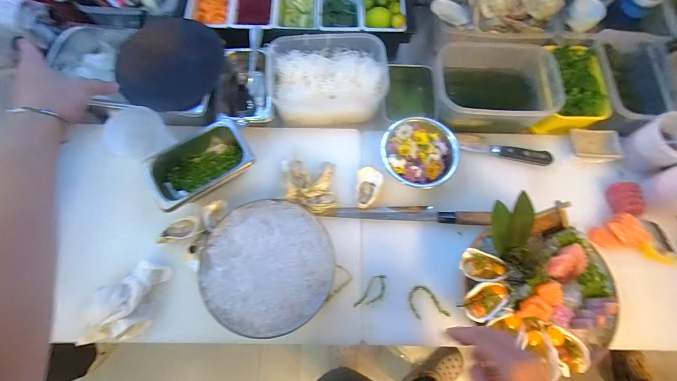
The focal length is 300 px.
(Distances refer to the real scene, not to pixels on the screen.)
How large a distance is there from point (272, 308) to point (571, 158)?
2.028ft

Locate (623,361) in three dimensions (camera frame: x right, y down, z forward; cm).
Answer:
(114.2, 68.4, 122.0)

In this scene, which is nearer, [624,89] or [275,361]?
[624,89]

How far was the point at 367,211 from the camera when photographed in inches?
22.29

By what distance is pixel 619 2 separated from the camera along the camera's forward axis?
702 millimetres

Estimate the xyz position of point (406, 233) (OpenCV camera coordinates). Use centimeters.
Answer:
(12.8, 8.1, 57.6)

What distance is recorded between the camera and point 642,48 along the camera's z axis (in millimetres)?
670

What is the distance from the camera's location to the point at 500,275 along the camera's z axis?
1.523 feet

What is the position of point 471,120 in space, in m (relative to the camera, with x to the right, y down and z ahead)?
(0.269, -0.142, 0.617)

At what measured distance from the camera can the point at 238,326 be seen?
46.5 cm

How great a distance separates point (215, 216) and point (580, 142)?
729mm

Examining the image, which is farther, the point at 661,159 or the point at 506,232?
the point at 661,159

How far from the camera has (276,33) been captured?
0.624m

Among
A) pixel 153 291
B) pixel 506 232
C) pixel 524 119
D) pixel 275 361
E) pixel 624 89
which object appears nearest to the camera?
pixel 506 232

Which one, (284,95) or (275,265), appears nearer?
(275,265)

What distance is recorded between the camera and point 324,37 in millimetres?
612

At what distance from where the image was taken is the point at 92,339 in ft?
1.584

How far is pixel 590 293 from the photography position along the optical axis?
432mm

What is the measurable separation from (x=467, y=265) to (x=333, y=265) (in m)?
0.210

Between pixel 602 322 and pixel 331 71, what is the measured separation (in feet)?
1.993

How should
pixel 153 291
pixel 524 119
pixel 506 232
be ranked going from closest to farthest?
pixel 506 232, pixel 153 291, pixel 524 119

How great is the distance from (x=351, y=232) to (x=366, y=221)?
0.037 meters

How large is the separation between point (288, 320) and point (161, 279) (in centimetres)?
23.7
